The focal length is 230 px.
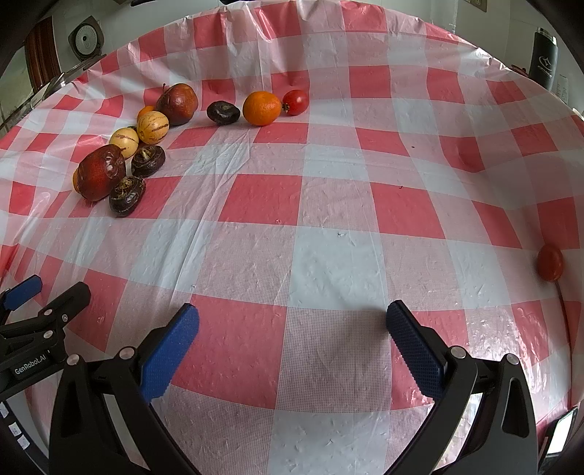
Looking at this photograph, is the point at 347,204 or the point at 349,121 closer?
the point at 347,204

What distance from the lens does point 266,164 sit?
19.6 centimetres

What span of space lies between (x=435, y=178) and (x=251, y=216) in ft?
0.60

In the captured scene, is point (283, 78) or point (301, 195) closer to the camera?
point (301, 195)

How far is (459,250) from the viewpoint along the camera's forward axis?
137mm

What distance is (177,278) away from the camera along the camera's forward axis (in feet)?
0.42

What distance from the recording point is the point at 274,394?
0.297 feet

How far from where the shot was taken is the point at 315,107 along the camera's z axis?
26.7cm

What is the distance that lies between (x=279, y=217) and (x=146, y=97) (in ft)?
1.15

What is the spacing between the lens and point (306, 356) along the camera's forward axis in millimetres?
102

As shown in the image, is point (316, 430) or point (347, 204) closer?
point (316, 430)

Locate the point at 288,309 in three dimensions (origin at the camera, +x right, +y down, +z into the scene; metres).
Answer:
(-0.002, 0.036, 0.117)

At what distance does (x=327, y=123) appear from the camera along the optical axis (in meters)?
0.25

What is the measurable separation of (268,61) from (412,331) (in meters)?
0.34

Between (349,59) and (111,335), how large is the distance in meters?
0.38

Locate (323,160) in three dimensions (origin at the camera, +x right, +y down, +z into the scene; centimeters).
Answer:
(2.8, -7.5, 19.8)

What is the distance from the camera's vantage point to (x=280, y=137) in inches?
8.92

